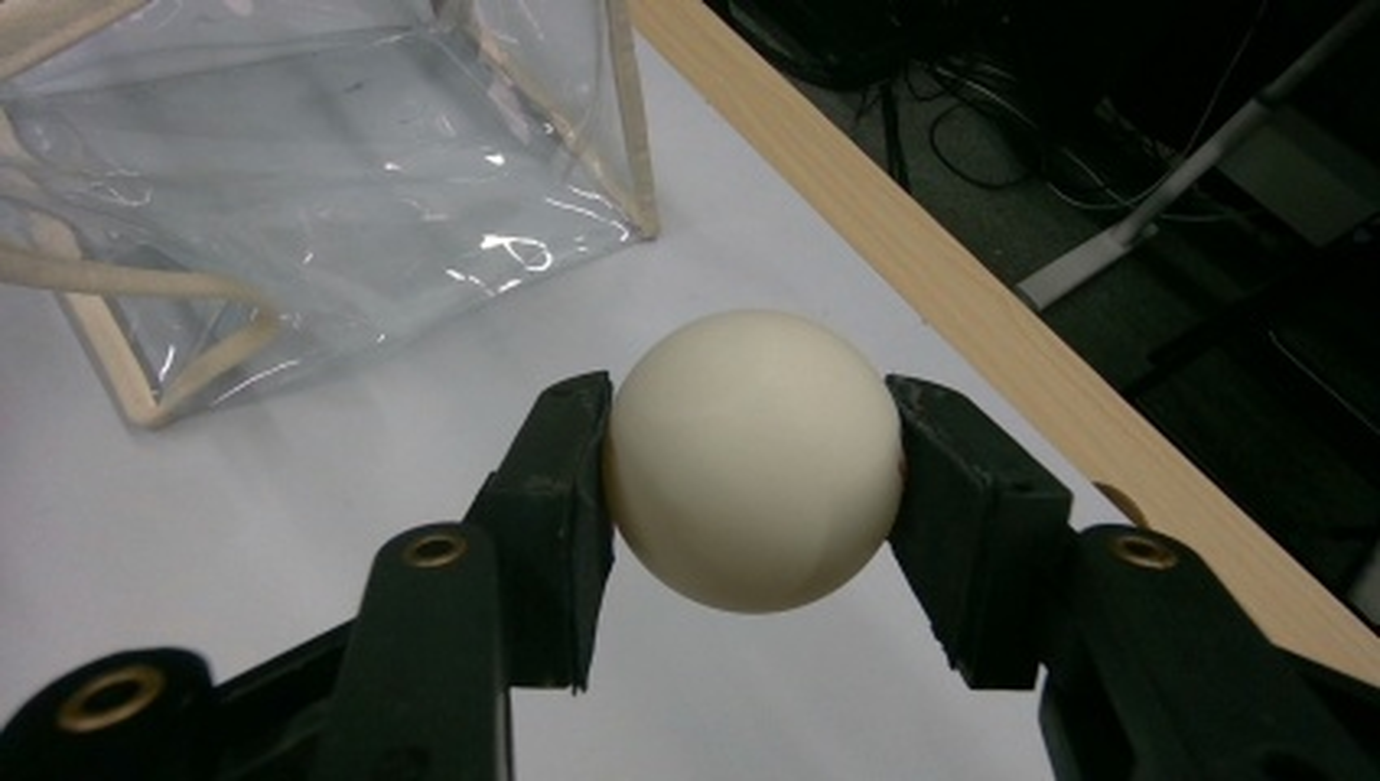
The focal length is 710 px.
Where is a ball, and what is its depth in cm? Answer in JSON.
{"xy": [753, 470], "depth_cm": 8.0}
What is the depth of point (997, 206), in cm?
149.7
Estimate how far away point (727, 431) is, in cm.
8.2
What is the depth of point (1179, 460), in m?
0.41
